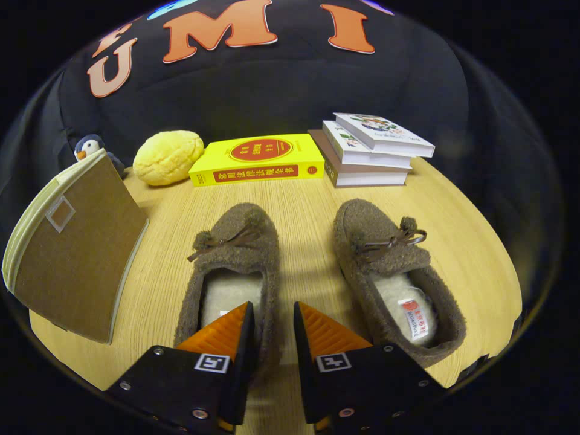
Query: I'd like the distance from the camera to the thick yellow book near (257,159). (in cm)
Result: 37.2cm
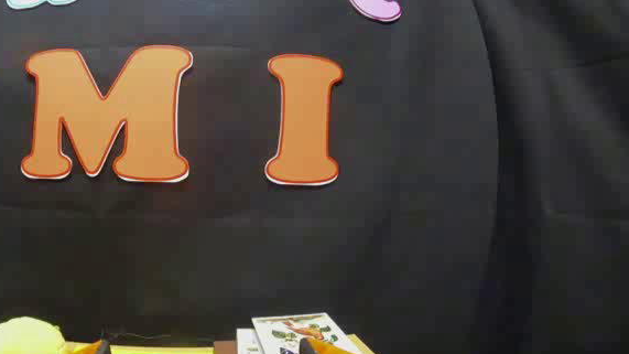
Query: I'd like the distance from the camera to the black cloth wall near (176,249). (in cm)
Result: 67.6cm
